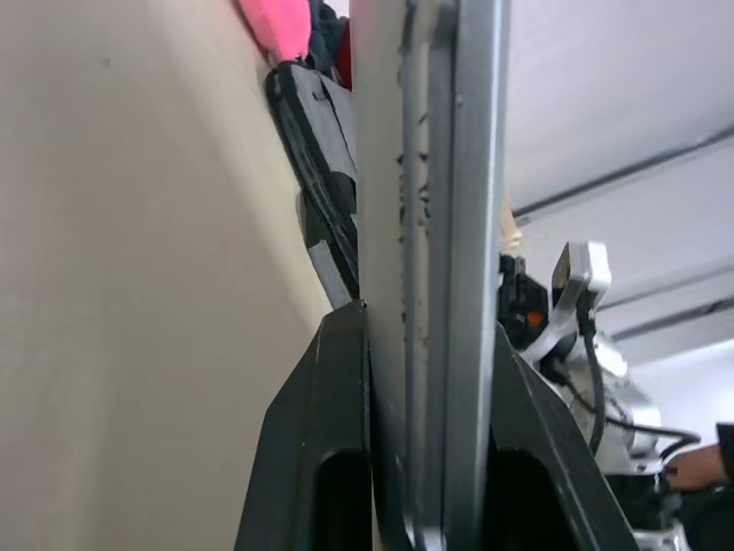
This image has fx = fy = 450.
Query: From where this photo was taken, how far away is the surface at <374, 527> (millimeters)? Number only.
Result: 65
Query: Would you say the surface at <272, 109> or the surface at <489, 494> is farther from the camera?
Result: surface at <272, 109>
Query: Is the surface at <531, 382> nearer to the point the photo was taken from than the surface at <298, 91>? Write 1 for yes and 0 for no.
Result: 1
Query: What's the distance to the surface at <263, 487> from the camera position (millimeters)? Number only.
Result: 57
